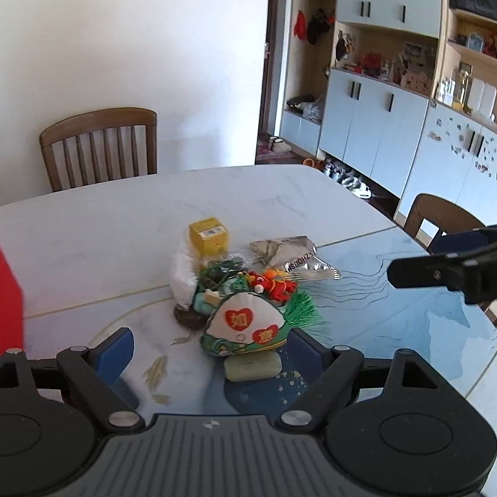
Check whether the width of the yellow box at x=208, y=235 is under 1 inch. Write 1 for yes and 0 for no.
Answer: 0
